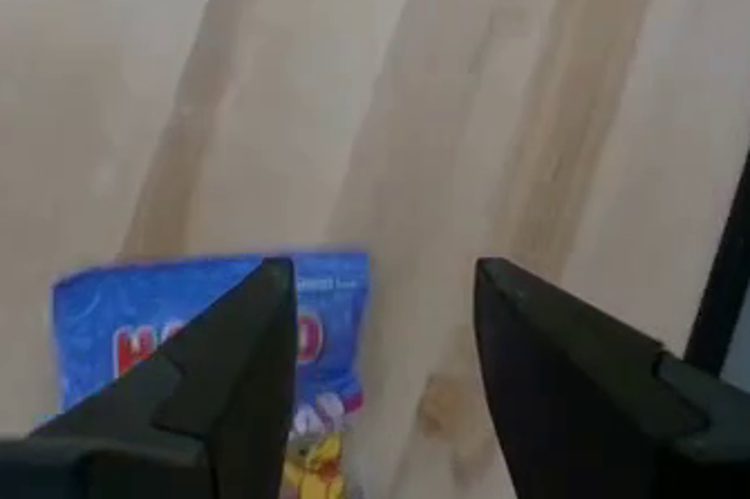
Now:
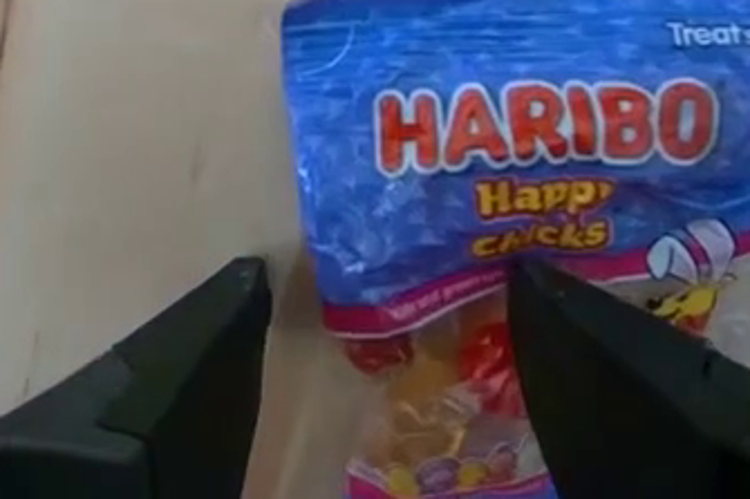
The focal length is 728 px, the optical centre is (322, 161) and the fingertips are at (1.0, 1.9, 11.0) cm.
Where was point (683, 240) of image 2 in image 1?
[314, 407]
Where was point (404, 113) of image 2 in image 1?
[132, 342]
